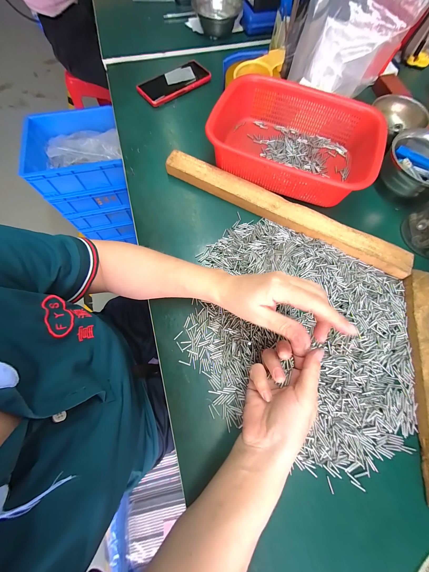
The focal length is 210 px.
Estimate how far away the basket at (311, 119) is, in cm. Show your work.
Edges: (208, 116), (381, 165)
Real span parallel to the image plane ≈ 32.8 cm
Span in pixels = sqrt((381 - 208)^2 + (165 - 116)^2) = 180 px
Distance from the camera = focal length * real span / span in pixels = 210 * 32.8 / 180 = 38.3 cm
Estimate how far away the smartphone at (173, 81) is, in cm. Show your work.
Edges: (143, 98), (206, 69)
Real span parallel to the image plane ≈ 16.1 cm
Span in pixels = sqrt((206 - 143)^2 + (98 - 69)^2) = 69 px
Distance from the camera = focal length * real span / span in pixels = 210 * 16.1 / 69 = 49.0 cm
